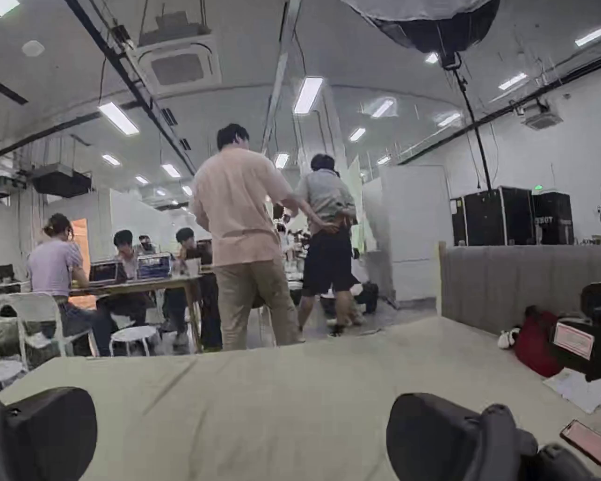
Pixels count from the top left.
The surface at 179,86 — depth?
Approximately 2998 mm.

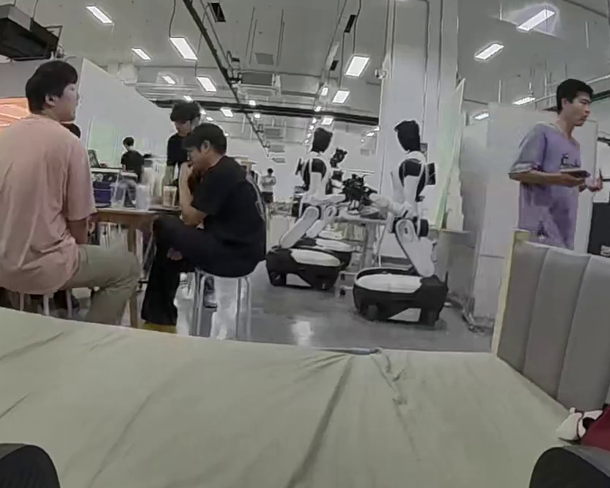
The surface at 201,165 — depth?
Approximately 2062 mm.

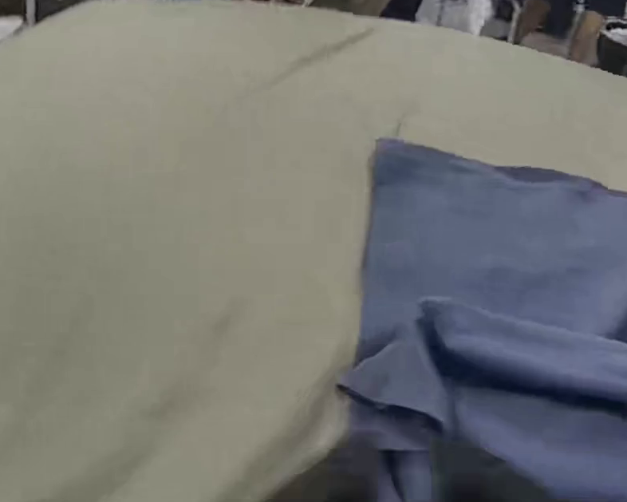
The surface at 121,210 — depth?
Approximately 344 mm.

